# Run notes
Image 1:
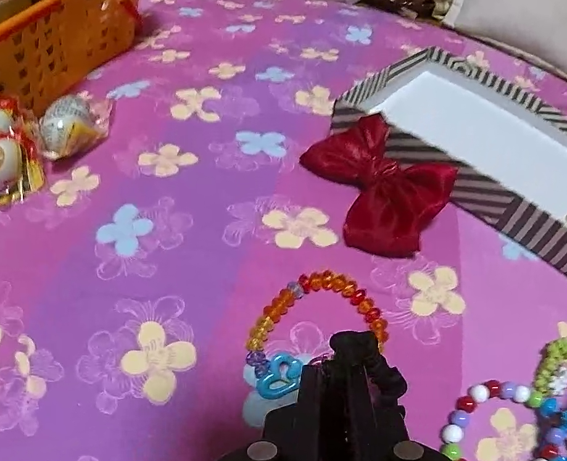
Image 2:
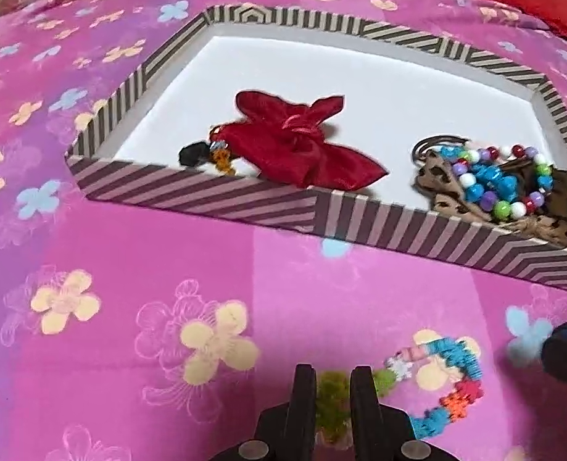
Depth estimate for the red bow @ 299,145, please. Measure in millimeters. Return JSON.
{"result_mm": 181}
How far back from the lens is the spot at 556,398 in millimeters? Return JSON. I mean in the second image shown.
{"result_mm": 142}
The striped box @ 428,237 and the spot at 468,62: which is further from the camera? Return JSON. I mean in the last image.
{"result": "spot at 468,62"}
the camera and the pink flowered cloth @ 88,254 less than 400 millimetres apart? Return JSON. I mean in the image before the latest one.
{"result": true}
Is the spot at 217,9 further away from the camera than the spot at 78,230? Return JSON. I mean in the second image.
{"result": true}
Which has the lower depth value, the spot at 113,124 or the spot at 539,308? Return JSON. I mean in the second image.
{"result": "spot at 539,308"}
